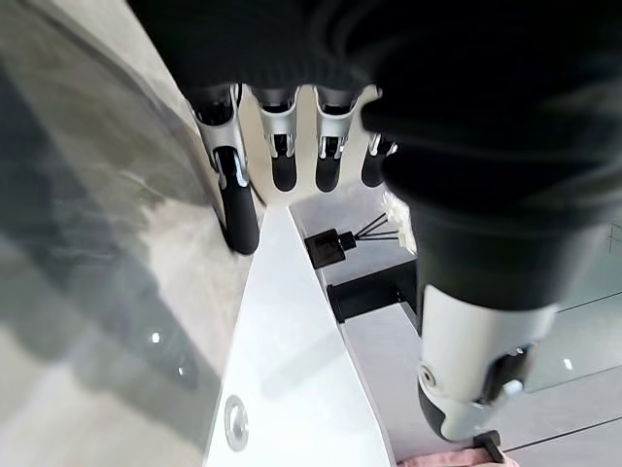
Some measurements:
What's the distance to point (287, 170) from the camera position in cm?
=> 16.8
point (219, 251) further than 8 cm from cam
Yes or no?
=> Yes.
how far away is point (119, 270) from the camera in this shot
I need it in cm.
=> 6.3
